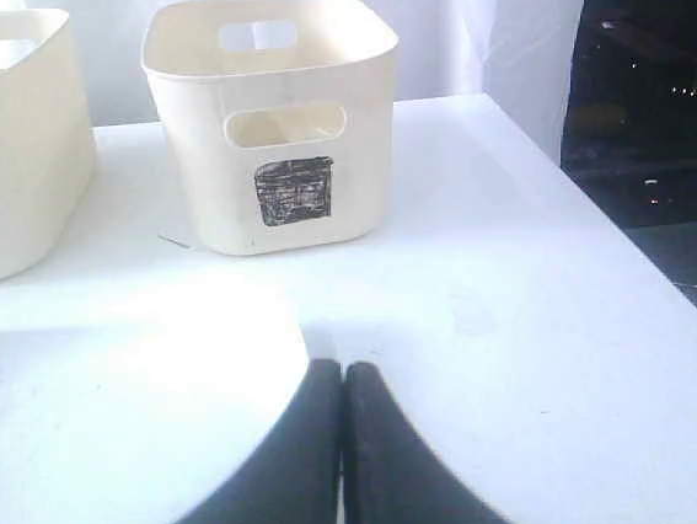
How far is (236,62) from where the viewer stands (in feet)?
1.950

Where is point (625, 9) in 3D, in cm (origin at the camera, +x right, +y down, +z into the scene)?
(78.7, -72.0, 172.0)

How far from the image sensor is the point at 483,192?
522 millimetres

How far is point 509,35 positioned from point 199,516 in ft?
2.531

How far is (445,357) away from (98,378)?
20.6 cm

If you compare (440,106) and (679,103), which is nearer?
(440,106)

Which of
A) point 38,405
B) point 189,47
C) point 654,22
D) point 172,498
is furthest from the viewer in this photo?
point 654,22

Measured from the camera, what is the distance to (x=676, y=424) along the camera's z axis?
12.35 inches

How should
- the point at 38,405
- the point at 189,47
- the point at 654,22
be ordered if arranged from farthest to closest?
the point at 654,22, the point at 189,47, the point at 38,405

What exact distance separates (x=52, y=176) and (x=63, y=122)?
54 mm

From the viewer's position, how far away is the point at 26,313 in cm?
42.1

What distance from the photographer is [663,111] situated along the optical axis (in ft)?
6.180

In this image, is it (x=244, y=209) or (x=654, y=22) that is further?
(x=654, y=22)

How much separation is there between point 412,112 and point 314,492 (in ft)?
2.109

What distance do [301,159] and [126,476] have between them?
0.697ft

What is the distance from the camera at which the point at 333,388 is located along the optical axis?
10.5cm

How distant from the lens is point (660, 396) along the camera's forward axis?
0.329 metres

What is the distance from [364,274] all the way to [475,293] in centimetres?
7.9

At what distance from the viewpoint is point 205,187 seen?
16.18 inches

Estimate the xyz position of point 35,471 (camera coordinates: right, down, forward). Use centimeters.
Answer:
(-15.9, 10.6, 31.3)

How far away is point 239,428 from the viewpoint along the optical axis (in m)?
0.327

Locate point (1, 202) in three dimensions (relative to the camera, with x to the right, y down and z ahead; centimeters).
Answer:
(-24.0, -4.1, 41.9)
